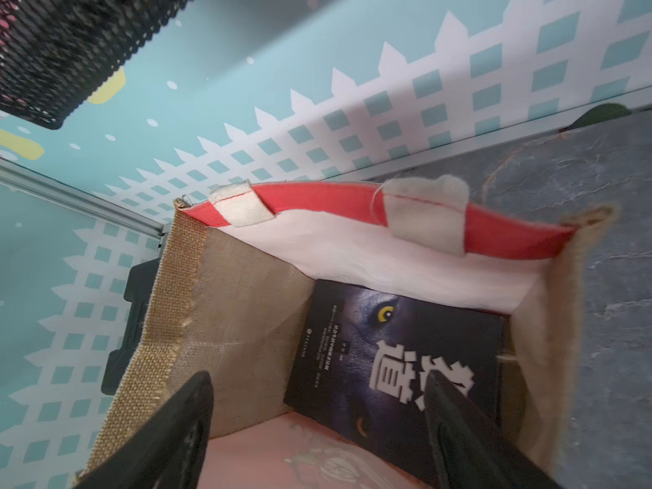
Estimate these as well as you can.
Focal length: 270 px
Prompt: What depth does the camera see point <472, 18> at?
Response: Estimated at 26.1cm.

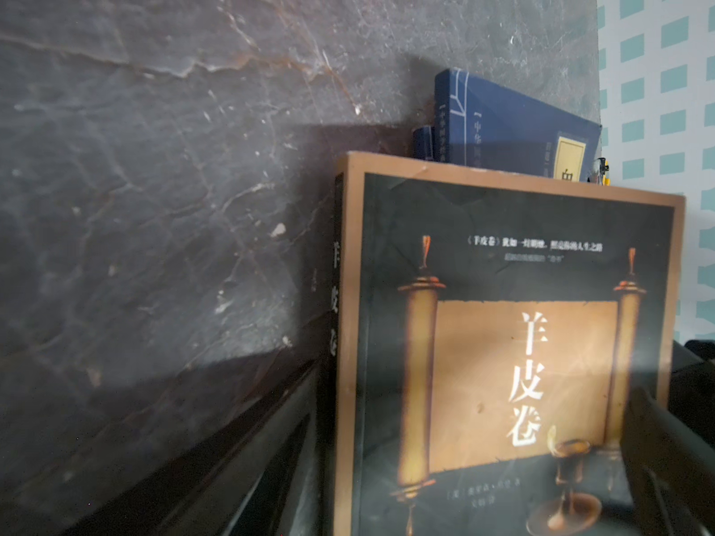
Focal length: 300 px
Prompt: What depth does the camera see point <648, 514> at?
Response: Estimated at 7.3cm.

